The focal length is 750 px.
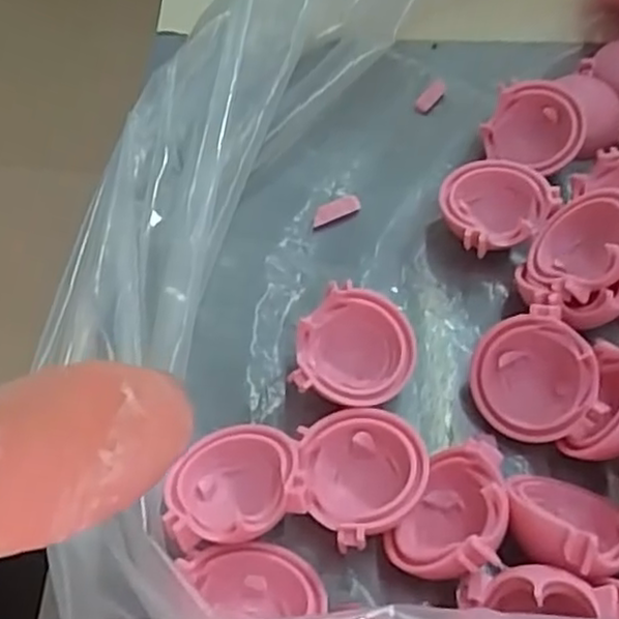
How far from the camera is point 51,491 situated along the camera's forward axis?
83mm

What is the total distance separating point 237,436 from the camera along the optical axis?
0.577 ft

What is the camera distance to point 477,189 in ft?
0.702

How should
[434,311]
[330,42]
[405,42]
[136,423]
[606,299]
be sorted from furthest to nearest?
[405,42] > [330,42] > [434,311] > [606,299] > [136,423]

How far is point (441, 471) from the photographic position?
0.171 m

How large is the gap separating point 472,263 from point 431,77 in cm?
7.6

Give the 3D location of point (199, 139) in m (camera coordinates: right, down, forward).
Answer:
(-0.031, -0.049, 0.211)

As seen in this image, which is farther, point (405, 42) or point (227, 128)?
point (405, 42)

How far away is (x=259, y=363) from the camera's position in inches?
7.65

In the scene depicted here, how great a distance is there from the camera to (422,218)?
0.219 metres

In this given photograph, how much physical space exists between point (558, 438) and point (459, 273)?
0.055 m

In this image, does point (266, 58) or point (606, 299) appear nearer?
point (606, 299)

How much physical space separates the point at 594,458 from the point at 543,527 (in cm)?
2.8

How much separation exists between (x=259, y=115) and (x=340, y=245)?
44mm

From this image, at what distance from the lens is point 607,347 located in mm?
183

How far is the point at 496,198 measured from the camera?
0.705 feet

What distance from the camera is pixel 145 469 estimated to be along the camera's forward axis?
0.276ft

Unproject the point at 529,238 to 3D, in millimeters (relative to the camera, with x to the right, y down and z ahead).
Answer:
(60, -19, 201)

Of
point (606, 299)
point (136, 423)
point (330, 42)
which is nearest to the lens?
point (136, 423)

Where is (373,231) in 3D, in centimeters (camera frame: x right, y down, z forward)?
(1.9, -2.3, 21.7)

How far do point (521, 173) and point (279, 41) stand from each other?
8.1 cm

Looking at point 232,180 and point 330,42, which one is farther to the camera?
point 330,42
